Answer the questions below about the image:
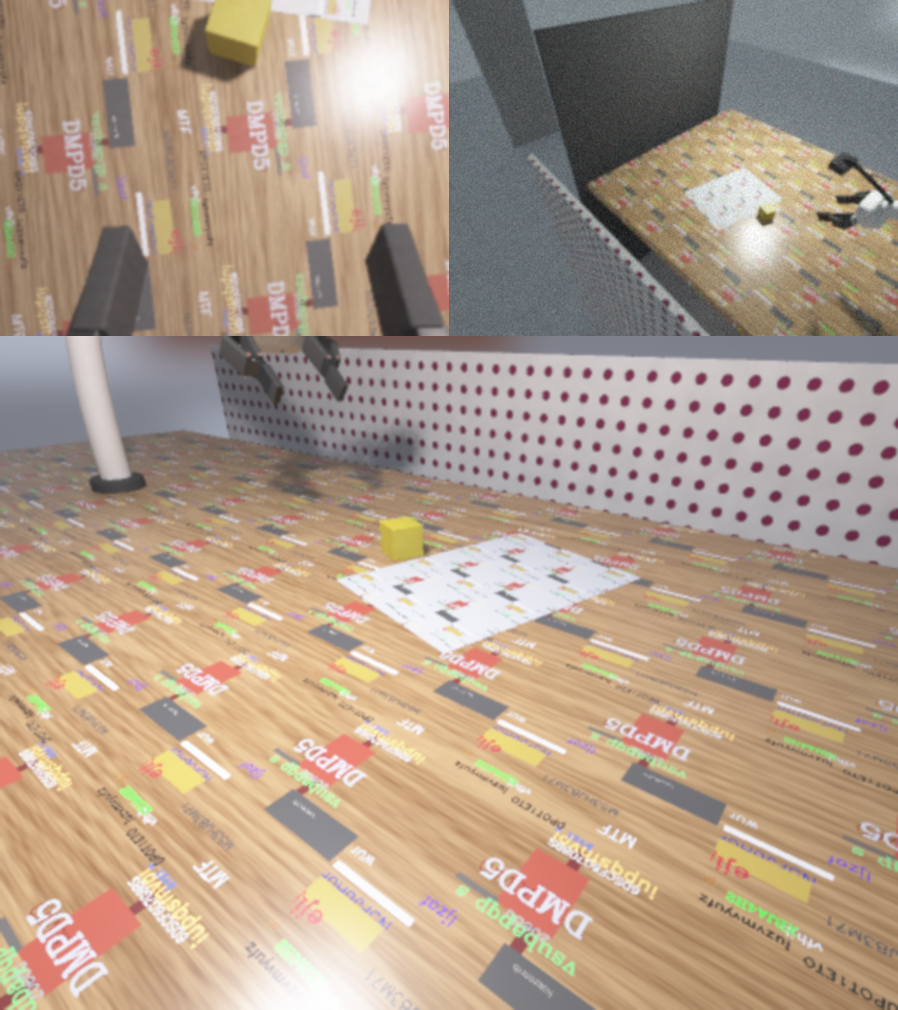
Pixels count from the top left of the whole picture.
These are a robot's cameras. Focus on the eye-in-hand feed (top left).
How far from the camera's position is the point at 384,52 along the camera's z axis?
314 mm

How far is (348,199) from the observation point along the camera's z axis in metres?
0.30

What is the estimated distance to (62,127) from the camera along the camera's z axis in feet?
1.06

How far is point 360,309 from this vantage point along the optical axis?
29.3cm

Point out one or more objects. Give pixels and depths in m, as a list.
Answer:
- cube (238, 22): 0.281 m

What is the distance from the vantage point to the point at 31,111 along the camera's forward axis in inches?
12.89

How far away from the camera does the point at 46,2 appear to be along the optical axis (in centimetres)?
33.6
